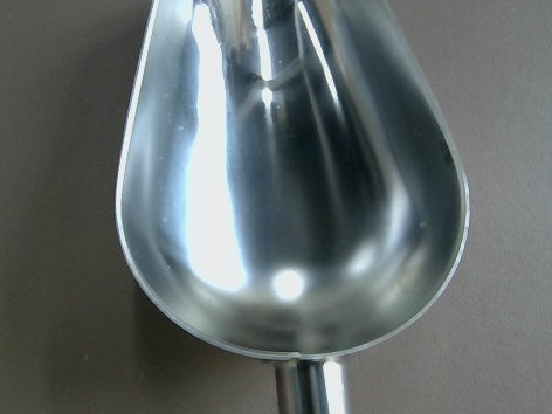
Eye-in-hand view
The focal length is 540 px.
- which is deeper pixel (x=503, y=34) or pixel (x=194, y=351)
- pixel (x=503, y=34)
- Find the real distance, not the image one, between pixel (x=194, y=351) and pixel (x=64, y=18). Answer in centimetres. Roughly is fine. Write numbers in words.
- fourteen centimetres
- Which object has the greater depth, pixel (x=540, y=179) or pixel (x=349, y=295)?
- pixel (x=540, y=179)
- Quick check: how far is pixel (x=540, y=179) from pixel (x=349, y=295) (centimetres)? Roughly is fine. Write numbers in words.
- ten centimetres
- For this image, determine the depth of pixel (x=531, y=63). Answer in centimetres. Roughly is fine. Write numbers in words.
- twenty-one centimetres
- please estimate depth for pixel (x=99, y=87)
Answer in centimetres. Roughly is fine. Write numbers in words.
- twenty centimetres
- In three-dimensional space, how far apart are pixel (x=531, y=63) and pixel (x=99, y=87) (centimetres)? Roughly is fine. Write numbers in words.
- sixteen centimetres
